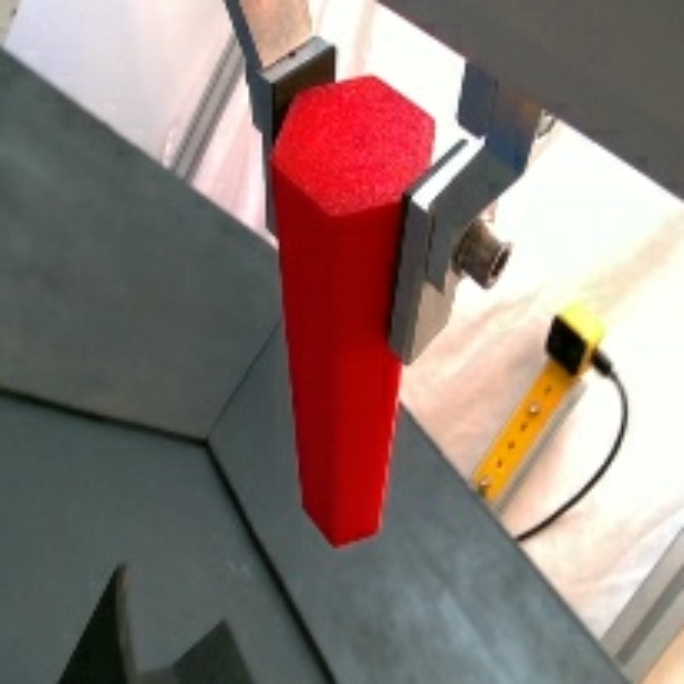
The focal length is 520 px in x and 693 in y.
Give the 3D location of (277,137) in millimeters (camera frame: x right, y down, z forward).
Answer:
(-16, -38, 129)

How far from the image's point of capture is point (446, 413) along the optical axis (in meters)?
0.655

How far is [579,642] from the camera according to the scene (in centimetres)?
44.4

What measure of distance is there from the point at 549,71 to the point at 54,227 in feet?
1.504

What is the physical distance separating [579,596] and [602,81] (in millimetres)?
567

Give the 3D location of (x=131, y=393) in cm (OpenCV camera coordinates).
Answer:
(-20.1, 3.7, 48.6)

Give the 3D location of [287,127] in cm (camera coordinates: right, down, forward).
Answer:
(-1.4, -4.0, 12.9)

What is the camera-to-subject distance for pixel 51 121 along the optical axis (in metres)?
0.444

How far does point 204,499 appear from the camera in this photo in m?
0.491

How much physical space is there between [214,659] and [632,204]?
56.1 centimetres

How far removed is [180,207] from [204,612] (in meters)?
0.318

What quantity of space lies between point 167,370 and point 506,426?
0.370m

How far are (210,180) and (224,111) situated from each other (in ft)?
0.355

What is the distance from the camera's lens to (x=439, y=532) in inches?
19.68

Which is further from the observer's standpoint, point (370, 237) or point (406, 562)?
point (406, 562)

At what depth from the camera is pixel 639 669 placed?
467 millimetres

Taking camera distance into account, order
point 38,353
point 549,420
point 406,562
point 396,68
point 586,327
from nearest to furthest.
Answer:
1. point 38,353
2. point 406,562
3. point 586,327
4. point 549,420
5. point 396,68

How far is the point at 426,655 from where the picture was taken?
0.433 m

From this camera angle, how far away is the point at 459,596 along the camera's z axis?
0.465 m

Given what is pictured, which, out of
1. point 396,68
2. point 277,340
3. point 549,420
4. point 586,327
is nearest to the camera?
point 586,327

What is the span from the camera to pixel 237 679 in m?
0.315

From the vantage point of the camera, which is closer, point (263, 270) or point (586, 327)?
point (586, 327)
